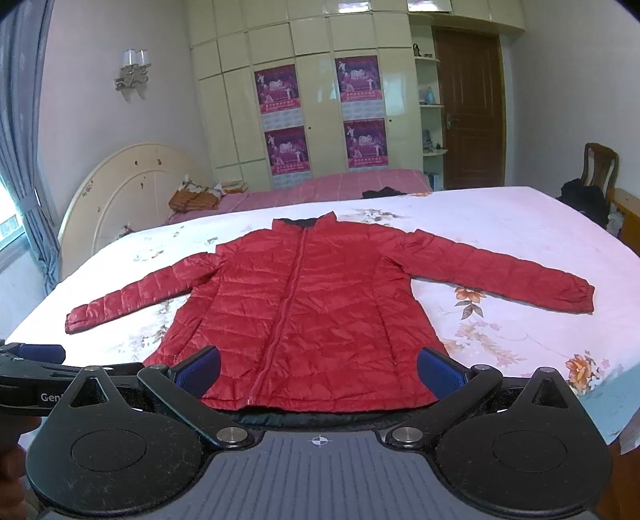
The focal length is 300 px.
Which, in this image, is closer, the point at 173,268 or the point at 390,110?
the point at 173,268

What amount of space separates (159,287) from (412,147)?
260.9cm

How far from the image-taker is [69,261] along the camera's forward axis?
1.062 m

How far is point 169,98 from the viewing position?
1878 millimetres

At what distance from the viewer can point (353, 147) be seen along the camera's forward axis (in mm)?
2595

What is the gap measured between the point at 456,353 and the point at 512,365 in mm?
87

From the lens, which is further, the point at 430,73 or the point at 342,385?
the point at 430,73

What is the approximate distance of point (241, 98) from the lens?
236.3 cm

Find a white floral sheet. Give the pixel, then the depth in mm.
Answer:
[500, 320], 431 mm

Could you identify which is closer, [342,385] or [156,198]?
[342,385]

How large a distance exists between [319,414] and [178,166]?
2.323m

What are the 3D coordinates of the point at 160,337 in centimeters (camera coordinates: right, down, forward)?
(-31.3, 11.1, 50.8)

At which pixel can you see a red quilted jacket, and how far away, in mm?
(304, 320), 488 mm

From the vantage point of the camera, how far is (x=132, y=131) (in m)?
1.539

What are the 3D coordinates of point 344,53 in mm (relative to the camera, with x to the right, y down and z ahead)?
(189, -2002, 2103)

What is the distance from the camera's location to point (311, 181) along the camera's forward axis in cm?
227.0

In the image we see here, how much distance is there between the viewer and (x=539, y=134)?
84.32 inches

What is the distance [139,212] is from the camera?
1.616 meters

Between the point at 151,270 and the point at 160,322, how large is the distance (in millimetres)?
278
